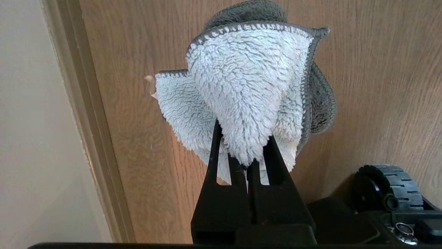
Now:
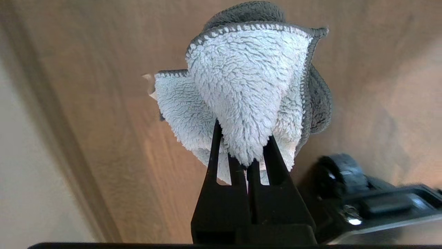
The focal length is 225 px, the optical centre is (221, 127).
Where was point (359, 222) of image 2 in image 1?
[415, 243]
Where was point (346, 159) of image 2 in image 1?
[396, 171]
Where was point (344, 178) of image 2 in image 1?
[393, 191]
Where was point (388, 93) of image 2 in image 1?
out of view
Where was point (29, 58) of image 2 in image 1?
[72, 12]
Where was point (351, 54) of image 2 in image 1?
[418, 48]
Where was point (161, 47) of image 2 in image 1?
[203, 16]
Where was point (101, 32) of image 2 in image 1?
out of view
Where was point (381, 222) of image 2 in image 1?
out of view
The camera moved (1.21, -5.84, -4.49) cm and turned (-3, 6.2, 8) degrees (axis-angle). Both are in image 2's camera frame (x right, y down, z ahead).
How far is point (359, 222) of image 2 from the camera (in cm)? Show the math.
Match in image 1: (415, 243)
Lens distortion: small
Without the rotation = (415, 243) rotated by (3, -6.2, -8) degrees = (384, 196)
Disparity in y = 196 - 222 = -26 px
Pixels from centre = 196 - 127 = 69 px
Depth = (focal length * move down - pixels from centre * move ahead) / disparity = (225 * (-5.84) - 69 * (-4.49)) / (-26) = (-1314 - (-309.81)) / (-26) = -1004.19 / (-26) = 38.6 cm
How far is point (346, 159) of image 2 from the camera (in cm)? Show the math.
Match in image 1: (396, 171)
Lens distortion: small
Without the rotation = (396, 171) rotated by (3, -6.2, -8) degrees = (362, 135)
Disparity in y = 135 - 159 = -24 px
Pixels from centre = 135 - 127 = 8 px
Depth = (focal length * move down - pixels from centre * move ahead) / disparity = (225 * (-5.84) - 8 * (-4.49)) / (-24) = (-1314 - (-35.92)) / (-24) = -1278.08 / (-24) = 53.3 cm
